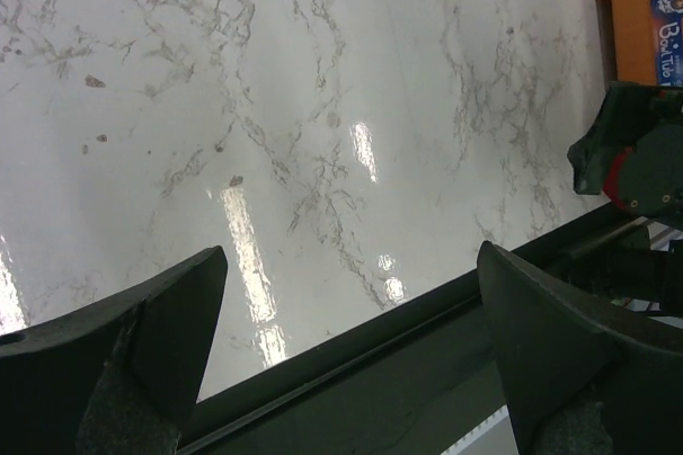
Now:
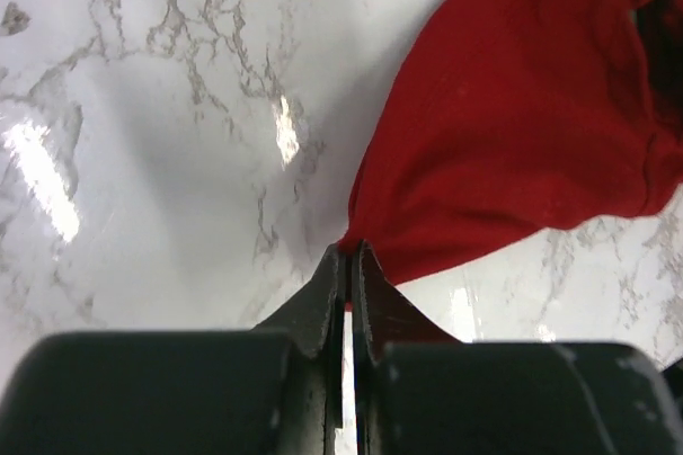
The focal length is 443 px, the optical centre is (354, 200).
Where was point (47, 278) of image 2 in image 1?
[234, 73]
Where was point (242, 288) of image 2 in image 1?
[310, 102]
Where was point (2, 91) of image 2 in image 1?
out of view
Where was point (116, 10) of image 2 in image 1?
out of view
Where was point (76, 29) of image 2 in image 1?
out of view
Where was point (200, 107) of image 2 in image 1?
[297, 15]
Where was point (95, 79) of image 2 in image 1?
out of view
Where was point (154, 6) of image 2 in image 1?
out of view
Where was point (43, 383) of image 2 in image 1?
on the gripper
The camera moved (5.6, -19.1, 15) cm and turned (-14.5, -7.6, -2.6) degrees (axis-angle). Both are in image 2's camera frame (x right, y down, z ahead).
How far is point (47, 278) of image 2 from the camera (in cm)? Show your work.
In image 1: (234, 73)
Lens distortion: small
Without the rotation = (234, 73) rotated by (14.5, 7.6, 2.6) degrees = (295, -60)
Disparity in y = -60 - 278 = -338 px
Pixels from centre = -60 - 200 = -260 px
Depth = (focal length × move down - pixels from centre × move ahead) / disparity = (443 × (-19.1) - (-260) × 15) / (-338) = (-8461.3 - (-3900)) / (-338) = -4561.3 / (-338) = 13.5 cm
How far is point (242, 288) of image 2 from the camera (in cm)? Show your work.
In image 1: (310, 102)
Lens distortion: small
Without the rotation = (310, 102) rotated by (14.5, 7.6, 2.6) degrees = (375, -26)
Disparity in y = -26 - 288 = -314 px
Pixels from centre = -26 - 200 = -226 px
Depth = (focal length × move down - pixels from centre × move ahead) / disparity = (443 × (-19.1) - (-226) × 15) / (-314) = (-8461.3 - (-3390)) / (-314) = -5071.3 / (-314) = 16.2 cm
